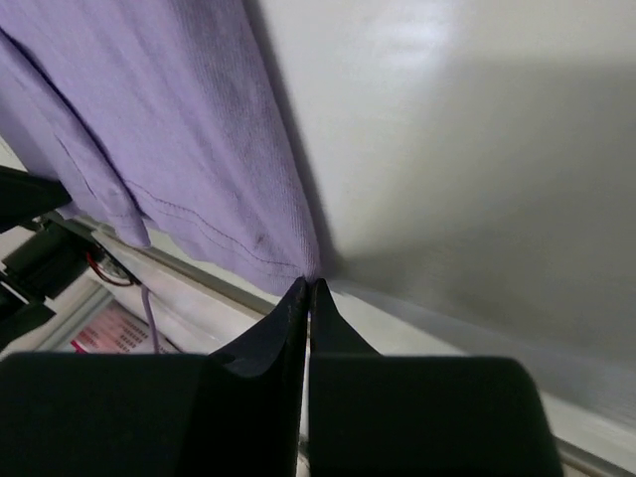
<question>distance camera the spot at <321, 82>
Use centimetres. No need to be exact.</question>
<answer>8 centimetres</answer>
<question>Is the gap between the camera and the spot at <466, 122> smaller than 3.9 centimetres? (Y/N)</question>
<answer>N</answer>
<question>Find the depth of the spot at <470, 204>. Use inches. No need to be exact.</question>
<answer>3 inches</answer>
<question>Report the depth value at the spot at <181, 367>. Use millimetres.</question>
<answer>33 millimetres</answer>
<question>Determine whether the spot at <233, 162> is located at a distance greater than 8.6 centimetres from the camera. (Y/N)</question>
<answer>Y</answer>
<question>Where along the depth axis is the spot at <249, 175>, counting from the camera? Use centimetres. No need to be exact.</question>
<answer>12 centimetres</answer>
